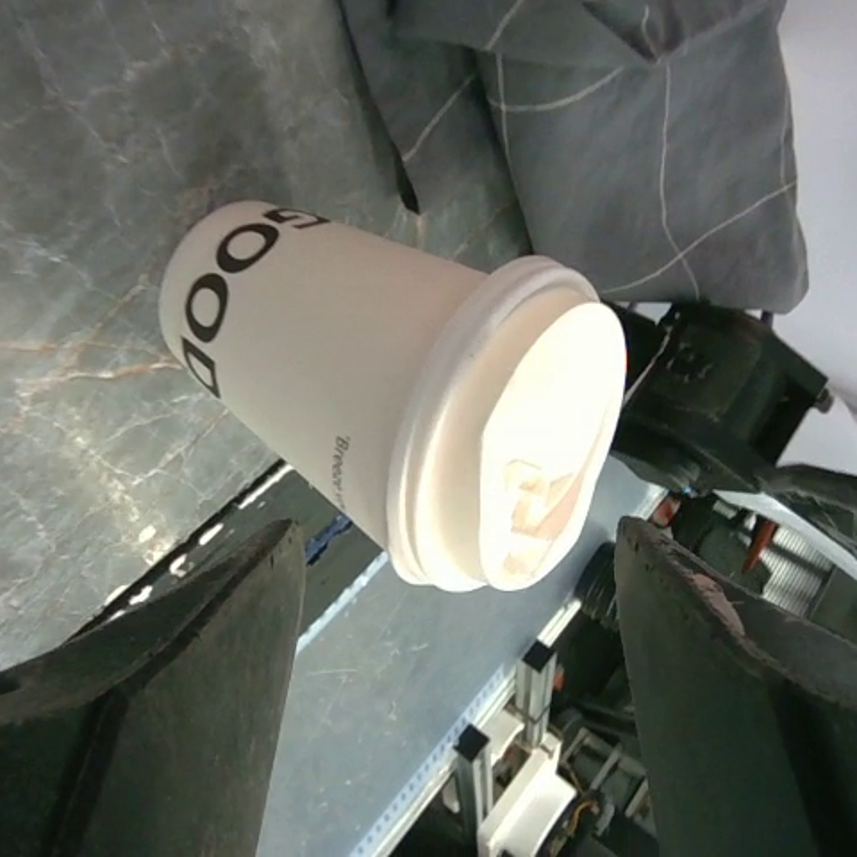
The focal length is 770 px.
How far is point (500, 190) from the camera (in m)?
0.33
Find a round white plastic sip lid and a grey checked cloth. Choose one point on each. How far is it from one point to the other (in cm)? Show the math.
Round white plastic sip lid: at (513, 406), depth ~ 17.5 cm
Grey checked cloth: at (624, 93), depth ~ 30.1 cm
Gap across the image ~ 13.6 cm
Depth gap = 30.1 - 17.5 = 12.6 cm
Total distance = sqrt(gap across the image**2 + depth gap**2) = sqrt(13.6**2 + 12.6**2) = 18.5 cm
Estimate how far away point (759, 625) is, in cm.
9.0
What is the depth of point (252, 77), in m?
0.22
